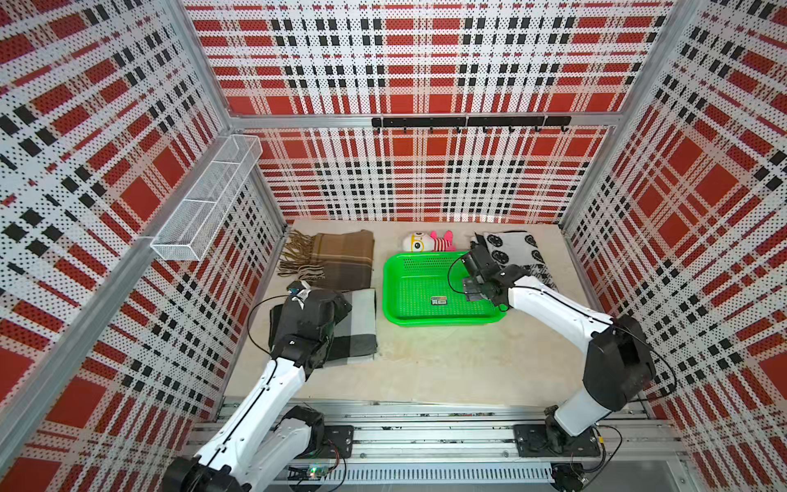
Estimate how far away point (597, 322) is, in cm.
48.3
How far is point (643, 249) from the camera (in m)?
0.869
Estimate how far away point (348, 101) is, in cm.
88.7
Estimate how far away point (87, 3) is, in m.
0.530
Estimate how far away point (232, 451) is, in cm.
41.5
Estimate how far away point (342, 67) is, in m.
0.816
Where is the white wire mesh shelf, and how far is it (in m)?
(180, 237), 0.690 m
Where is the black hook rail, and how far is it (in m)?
(456, 122), 0.903 m
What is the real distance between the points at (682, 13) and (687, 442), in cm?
103.1
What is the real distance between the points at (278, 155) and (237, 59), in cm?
29.1
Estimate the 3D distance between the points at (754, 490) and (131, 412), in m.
1.250
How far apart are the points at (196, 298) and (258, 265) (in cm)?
33.2
